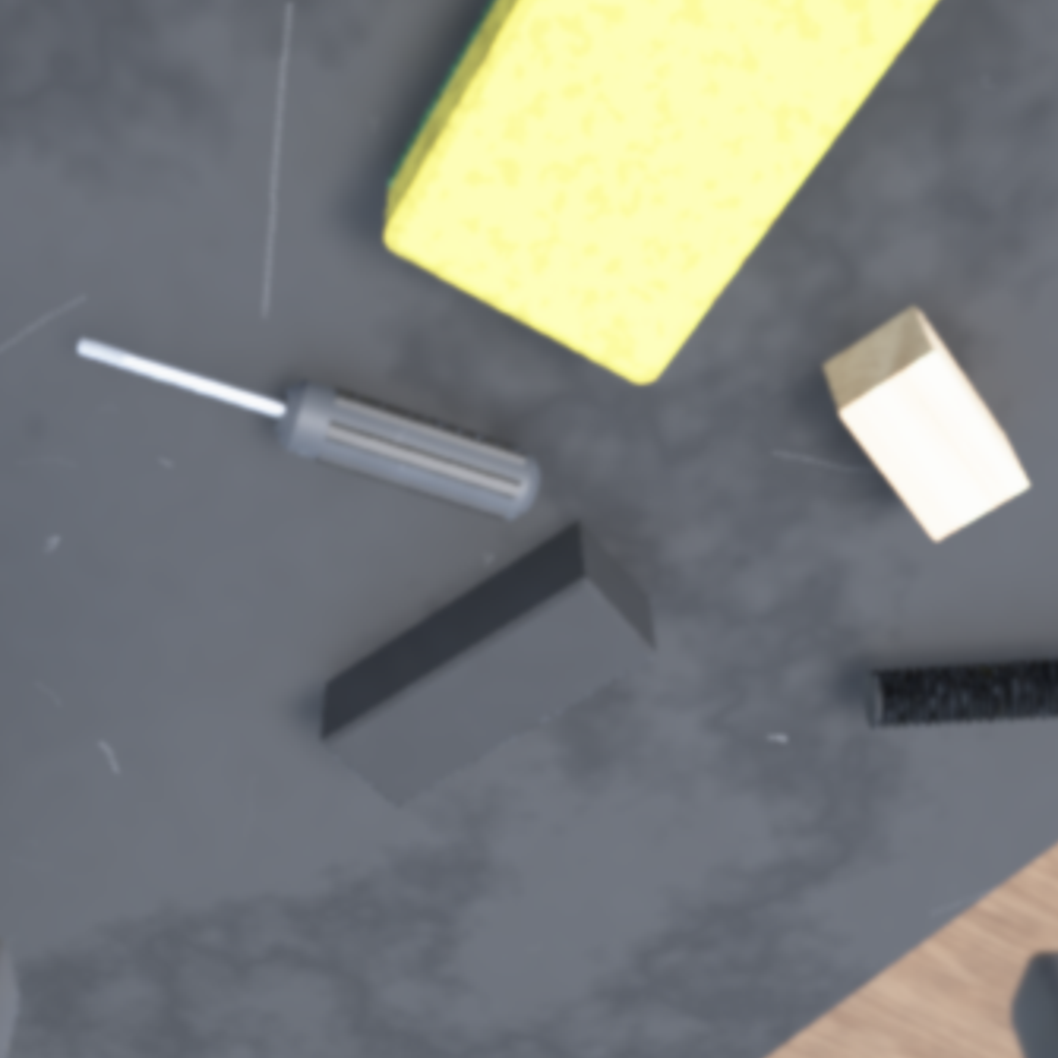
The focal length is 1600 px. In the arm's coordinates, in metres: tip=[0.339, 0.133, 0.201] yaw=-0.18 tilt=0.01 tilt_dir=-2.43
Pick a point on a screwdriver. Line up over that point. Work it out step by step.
Screwdriver: at (377, 440)
Spot straight below the gripper: (479, 89)
Offset right in the picture ≈ -0.020 m
Offset up in the picture ≈ -0.082 m
Picture right, in the arm's axes = (cos(yaw), sin(yaw)) = (cos(-0.18), sin(-0.18)) = (0.984, -0.179)
Picture up, in the arm's axes = (-sin(yaw), cos(yaw)) = (0.179, 0.984)
Move = offset right × picture right + offset up × picture up = -0.020 × (0.984, -0.179) + (-0.082) × (0.179, 0.984) = (-0.034, -0.077) m
Goal = tip + move = (0.339, 0.133) + (-0.034, -0.077) = (0.305, 0.056) m
Distance to move = √((-0.034)² + (-0.077)²) = 0.084 m
Lined up already (within 0.02 m)? 0.084 ≥ 0.02, so no
